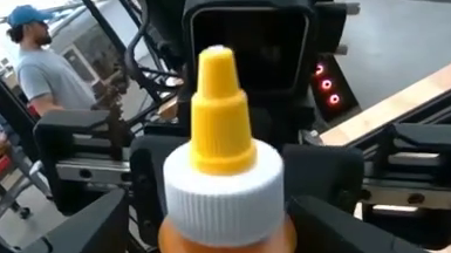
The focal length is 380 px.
Estimate the gripper-frame move that brings the fingertips to the yellow cap @ 224,149.

0.000m to the right; 0.025m up; 0.021m back

Looking at this frame, how far are the fingertips from the bottle @ 226,237?

0.027m

